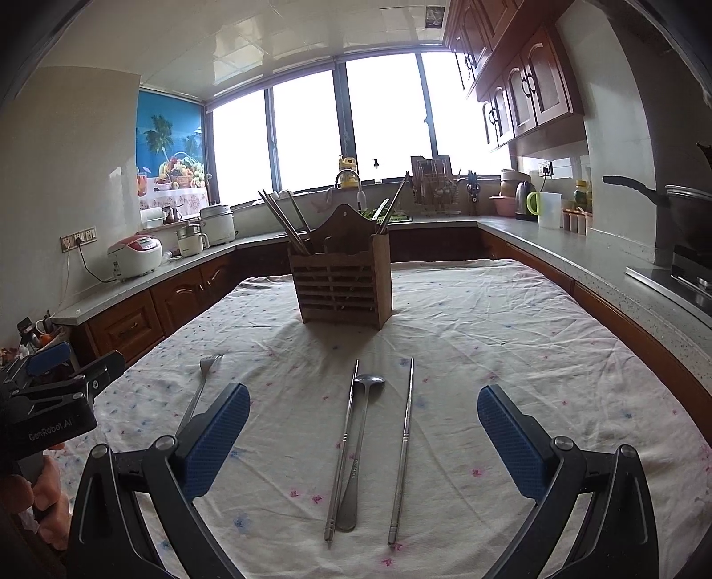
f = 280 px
I'm trying to figure out if the spoon at (349, 503) or the slatted wooden holder is closer to the camera. Which? Tell me briefly.
Answer:
The spoon.
What's the actual width across the slatted wooden holder? Tell me briefly.
Answer:
Something like 6.2 inches.
